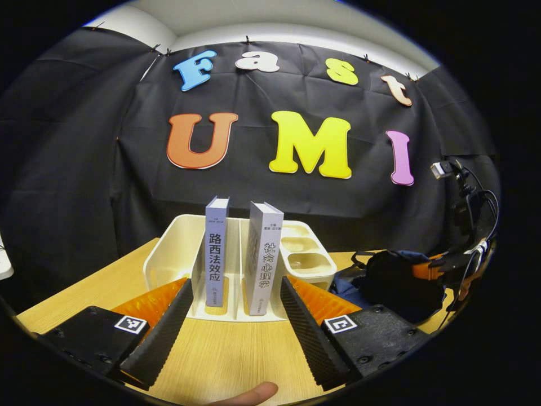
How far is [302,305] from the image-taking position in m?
0.099

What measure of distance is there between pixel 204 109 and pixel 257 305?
0.805 meters

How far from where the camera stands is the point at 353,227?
70.7 cm

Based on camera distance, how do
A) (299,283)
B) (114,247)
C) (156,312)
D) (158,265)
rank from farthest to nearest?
(114,247), (158,265), (299,283), (156,312)

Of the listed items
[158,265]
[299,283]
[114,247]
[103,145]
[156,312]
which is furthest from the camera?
[114,247]

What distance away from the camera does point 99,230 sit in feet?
1.617

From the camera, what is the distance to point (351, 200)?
69.2 cm

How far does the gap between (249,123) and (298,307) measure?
712 millimetres

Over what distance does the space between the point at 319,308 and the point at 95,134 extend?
894 mm

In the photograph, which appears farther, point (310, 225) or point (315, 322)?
point (310, 225)

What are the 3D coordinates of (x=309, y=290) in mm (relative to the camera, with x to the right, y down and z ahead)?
(33, 75, 121)

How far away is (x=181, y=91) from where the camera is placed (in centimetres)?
60.7

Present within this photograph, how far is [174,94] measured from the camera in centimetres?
60.2

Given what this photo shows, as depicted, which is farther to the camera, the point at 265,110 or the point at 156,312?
the point at 265,110

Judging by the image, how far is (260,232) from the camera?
265 millimetres

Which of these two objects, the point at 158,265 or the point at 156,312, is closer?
the point at 156,312

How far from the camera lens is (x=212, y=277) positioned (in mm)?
281

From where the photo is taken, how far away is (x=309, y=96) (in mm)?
652

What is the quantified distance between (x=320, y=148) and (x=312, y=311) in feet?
2.259

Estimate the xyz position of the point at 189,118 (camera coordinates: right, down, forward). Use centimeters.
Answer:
(-32.7, -41.2, 62.2)

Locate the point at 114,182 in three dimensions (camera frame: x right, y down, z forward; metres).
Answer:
(-0.674, -0.107, 0.559)

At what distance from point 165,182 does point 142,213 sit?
0.199 metres

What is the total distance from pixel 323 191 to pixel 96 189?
94.0 cm
